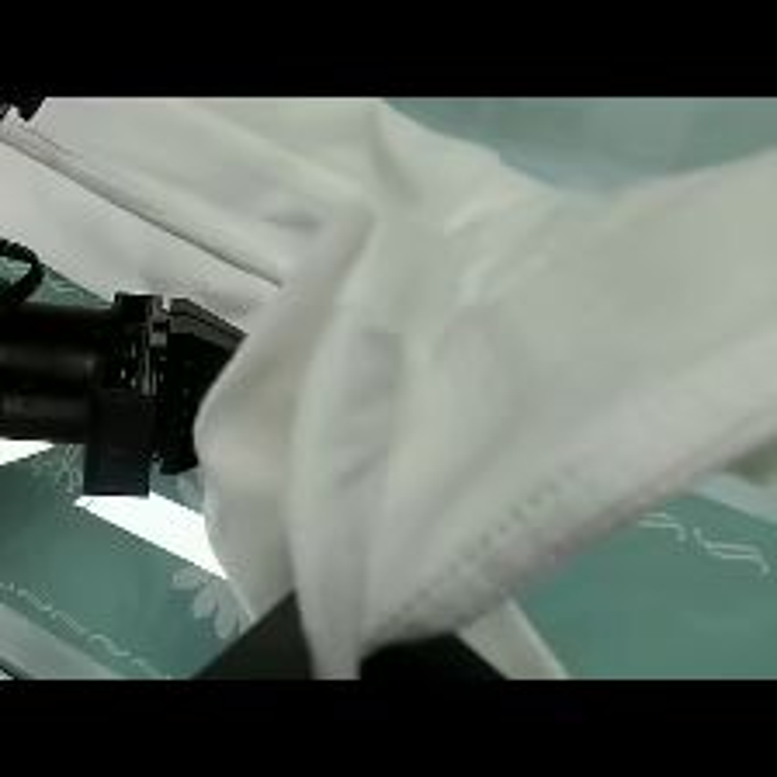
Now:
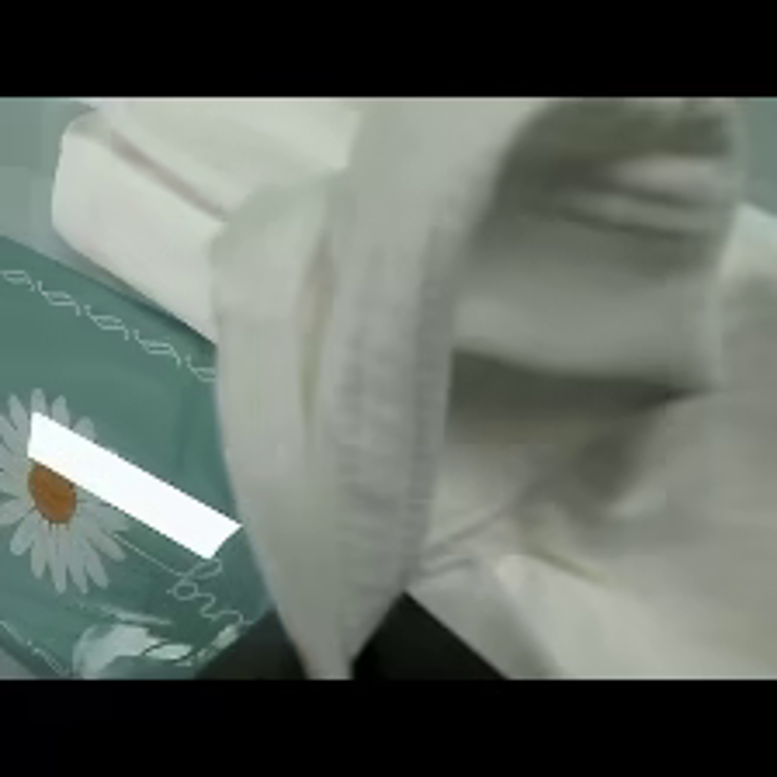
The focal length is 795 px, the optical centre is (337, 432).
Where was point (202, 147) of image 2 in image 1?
out of view
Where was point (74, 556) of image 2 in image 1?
out of view
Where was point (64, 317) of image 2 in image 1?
out of view
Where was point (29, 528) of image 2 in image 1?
out of view
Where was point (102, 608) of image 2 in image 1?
out of view
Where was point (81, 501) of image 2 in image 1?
out of view
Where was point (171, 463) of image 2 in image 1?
out of view
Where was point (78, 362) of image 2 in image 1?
out of view
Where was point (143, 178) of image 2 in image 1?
out of view
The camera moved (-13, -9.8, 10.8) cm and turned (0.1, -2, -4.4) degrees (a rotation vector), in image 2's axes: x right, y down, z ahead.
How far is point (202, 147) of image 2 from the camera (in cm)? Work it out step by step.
In image 1: out of view, so can't triangulate
Estimated depth: about 37.5 cm
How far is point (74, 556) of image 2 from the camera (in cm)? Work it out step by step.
In image 1: out of view, so can't triangulate
Estimated depth: about 47.2 cm
